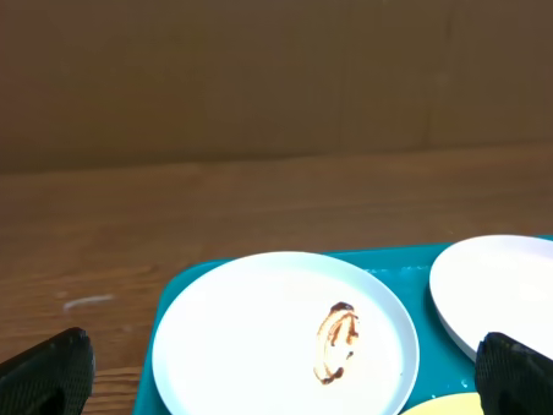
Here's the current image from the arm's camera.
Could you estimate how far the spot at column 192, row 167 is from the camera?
I'd estimate 0.607 metres.
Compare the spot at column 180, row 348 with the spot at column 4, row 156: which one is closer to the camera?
The spot at column 180, row 348 is nearer the lens.
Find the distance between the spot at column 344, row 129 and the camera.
About 0.611 metres from the camera.
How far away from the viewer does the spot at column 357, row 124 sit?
The spot at column 357, row 124 sits about 0.607 metres away.
